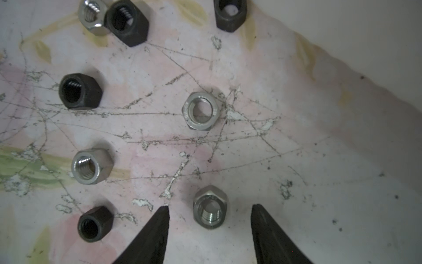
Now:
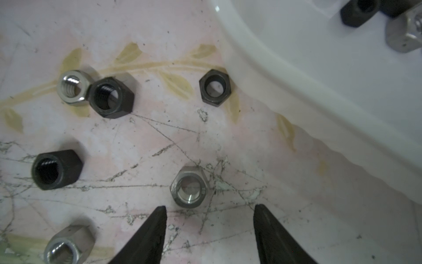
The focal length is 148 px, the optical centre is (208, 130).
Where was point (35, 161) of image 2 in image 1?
[61, 82]
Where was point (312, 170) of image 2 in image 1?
[332, 101]
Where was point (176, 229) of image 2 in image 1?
[187, 156]
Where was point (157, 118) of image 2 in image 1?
[171, 46]
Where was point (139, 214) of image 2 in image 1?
[152, 140]
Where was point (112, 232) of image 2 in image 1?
[128, 156]
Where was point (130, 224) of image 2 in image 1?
[145, 149]
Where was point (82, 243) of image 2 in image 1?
[103, 160]
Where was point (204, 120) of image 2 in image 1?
[218, 48]
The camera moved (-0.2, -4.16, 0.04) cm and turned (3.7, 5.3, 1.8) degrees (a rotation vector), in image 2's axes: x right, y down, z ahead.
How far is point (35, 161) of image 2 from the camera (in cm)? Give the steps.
Same point in image 1: (61, 82)
Lens distortion: small
Without the rotation = (61, 82) rotated by (-3.7, -5.3, -1.8) degrees = (33, 93)
Parallax in y = 93 - 161 = -68 px
Pixels from centre = 93 - 130 = -37 px
Depth = (focal length * move down - pixels from centre * move ahead) / parallax = (148 * (-4.16) - (-37) * 0.04) / (-68) = (-615.68 - (-1.48)) / (-68) = -614.2 / (-68) = 9.0 cm
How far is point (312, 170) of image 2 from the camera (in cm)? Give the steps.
Same point in image 1: (332, 101)
Lens distortion: small
Without the rotation = (332, 101) rotated by (-3.7, -5.3, -1.8) degrees = (308, 109)
Parallax in y = 109 - 170 = -61 px
Pixels from centre = 109 - 130 = -21 px
Depth = (focal length * move down - pixels from centre * move ahead) / parallax = (148 * (-4.16) - (-21) * 0.04) / (-61) = (-615.68 - (-0.84)) / (-61) = -614.84 / (-61) = 10.1 cm
